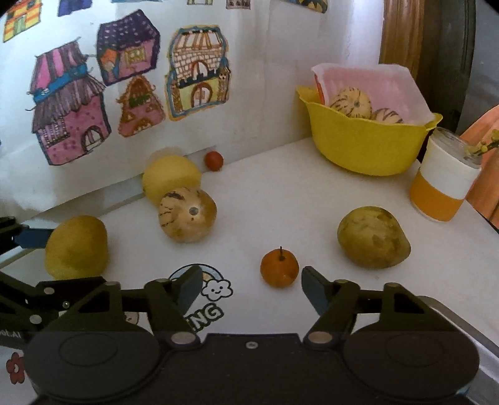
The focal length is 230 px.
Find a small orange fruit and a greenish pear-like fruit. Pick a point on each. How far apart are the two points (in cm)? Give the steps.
Small orange fruit: pixel (280, 268), depth ≈ 16.7 cm
Greenish pear-like fruit: pixel (373, 238), depth ≈ 16.0 cm
Offset across the image ≈ 7.4 cm
Depth offset = 16.7 - 16.0 = 0.7 cm
Straight-line distance = √(offset across the image² + depth offset²) = √(7.4² + 0.7²) = 7.4 cm
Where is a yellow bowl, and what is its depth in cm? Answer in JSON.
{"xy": [362, 146], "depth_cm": 24.9}
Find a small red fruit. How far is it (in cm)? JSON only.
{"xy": [214, 160], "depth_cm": 28.4}
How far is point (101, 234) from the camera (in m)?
0.164
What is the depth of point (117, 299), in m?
0.070
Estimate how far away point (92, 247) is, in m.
0.150
